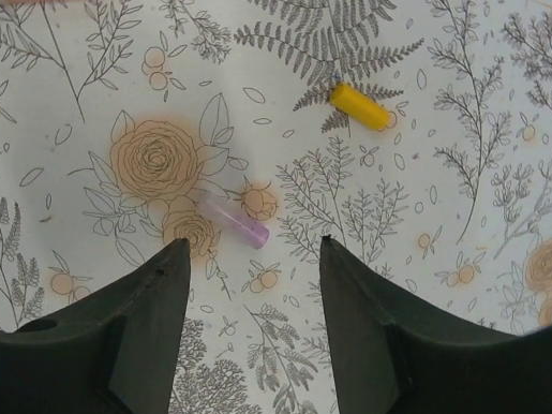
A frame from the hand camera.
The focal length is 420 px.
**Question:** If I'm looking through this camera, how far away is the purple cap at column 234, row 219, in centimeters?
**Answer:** Depth: 21.8 centimeters.

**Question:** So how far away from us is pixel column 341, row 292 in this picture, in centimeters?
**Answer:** Its depth is about 10.9 centimeters.

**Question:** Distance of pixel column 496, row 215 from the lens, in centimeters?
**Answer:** Depth: 26.6 centimeters.

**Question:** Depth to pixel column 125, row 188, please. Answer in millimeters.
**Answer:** Pixel column 125, row 188 sits about 200 millimeters away.

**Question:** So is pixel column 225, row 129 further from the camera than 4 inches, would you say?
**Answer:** yep

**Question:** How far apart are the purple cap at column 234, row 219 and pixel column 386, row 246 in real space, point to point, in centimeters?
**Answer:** approx 9.4 centimeters

